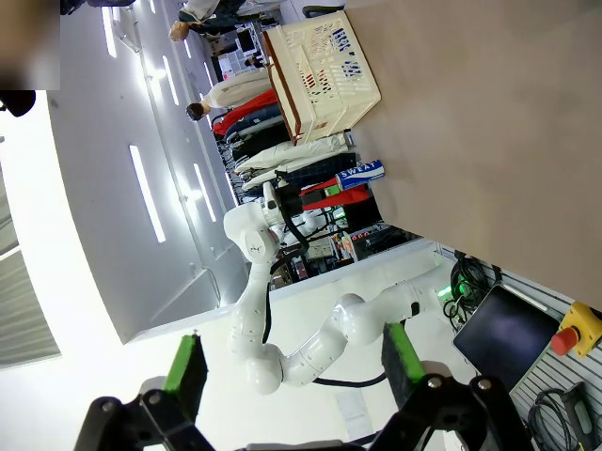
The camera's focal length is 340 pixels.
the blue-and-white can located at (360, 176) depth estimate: 0.91 meters
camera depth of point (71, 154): 2.10 meters
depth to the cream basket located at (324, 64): 0.70 meters
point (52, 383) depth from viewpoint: 2.12 meters
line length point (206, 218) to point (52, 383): 3.77 meters
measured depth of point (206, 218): 5.52 meters
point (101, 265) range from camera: 2.17 meters
